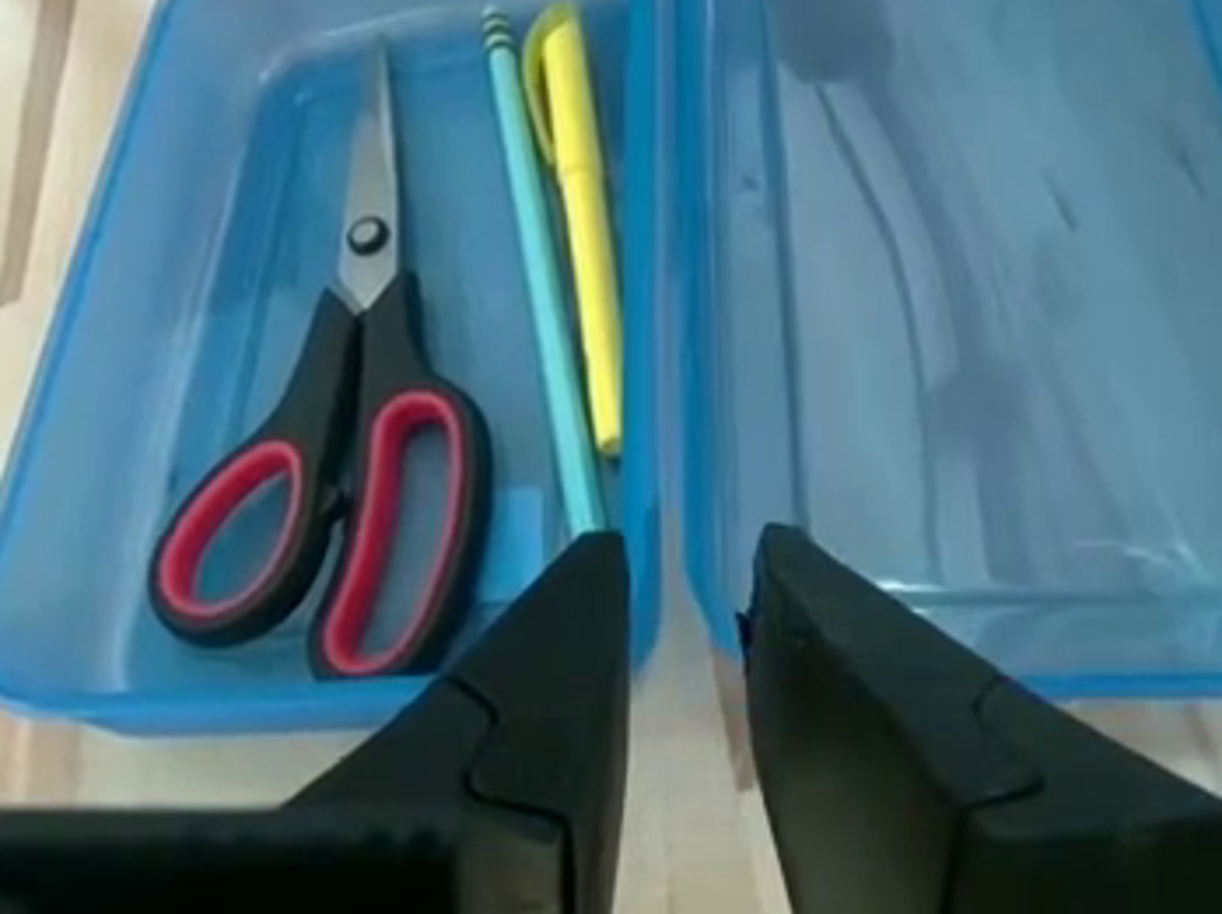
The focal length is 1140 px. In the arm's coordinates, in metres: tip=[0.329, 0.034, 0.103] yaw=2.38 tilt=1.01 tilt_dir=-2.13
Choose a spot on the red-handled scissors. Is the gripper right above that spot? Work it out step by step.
Red-handled scissors: at (369, 397)
Spot straight below the gripper: (823, 845)
Gap right in the picture ≈ -0.085 m
Gap up in the picture ≈ 0.097 m
Picture right, in the arm's axes = (cos(yaw), sin(yaw)) = (cos(2.38), sin(2.38)) = (-0.724, 0.690)
Picture up, in the arm's axes = (-sin(yaw), cos(yaw)) = (-0.690, -0.724)
Move = gap right * picture right + gap up * picture up = -0.085 * (-0.724, 0.690) + 0.097 * (-0.690, -0.724) = (-0.005, -0.129) m
Target = tip + move = (0.329, 0.034) + (-0.005, -0.129) = (0.324, -0.095) m
Distance to move = sqrt((-0.005)^2 + (-0.129)^2) = 0.129 m
Lined up (within 0.02 m)? 0.129 >= 0.02, so no
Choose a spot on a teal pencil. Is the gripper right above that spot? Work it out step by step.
Teal pencil: at (533, 208)
Spot straight below the gripper: (823, 845)
Gap right in the picture ≈ -0.048 m
Gap up in the picture ≈ 0.145 m
Picture right, in the arm's axes = (cos(yaw), sin(yaw)) = (cos(2.38), sin(2.38)) = (-0.724, 0.690)
Picture up, in the arm's axes = (-sin(yaw), cos(yaw)) = (-0.690, -0.724)
Move = gap right * picture right + gap up * picture up = -0.048 * (-0.724, 0.690) + 0.145 * (-0.690, -0.724) = (-0.065, -0.138) m
Target = tip + move = (0.329, 0.034) + (-0.065, -0.138) = (0.264, -0.104) m
Distance to move = sqrt((-0.065)^2 + (-0.138)^2) = 0.153 m
Lined up (within 0.02 m)? 0.153 >= 0.02, so no
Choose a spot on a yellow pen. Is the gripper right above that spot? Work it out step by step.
Yellow pen: at (554, 61)
Spot straight below the gripper: (823, 845)
Gap right in the picture ≈ -0.041 m
Gap up in the picture ≈ 0.188 m
Picture right, in the arm's axes = (cos(yaw), sin(yaw)) = (cos(2.38), sin(2.38)) = (-0.724, 0.690)
Picture up, in the arm's axes = (-sin(yaw), cos(yaw)) = (-0.690, -0.724)
Move = gap right * picture right + gap up * picture up = -0.041 * (-0.724, 0.690) + 0.188 * (-0.690, -0.724) = (-0.100, -0.164) m
Target = tip + move = (0.329, 0.034) + (-0.100, -0.164) = (0.229, -0.130) m
Distance to move = sqrt((-0.100)^2 + (-0.164)^2) = 0.192 m
Lined up (within 0.02 m)? 0.192 >= 0.02, so no
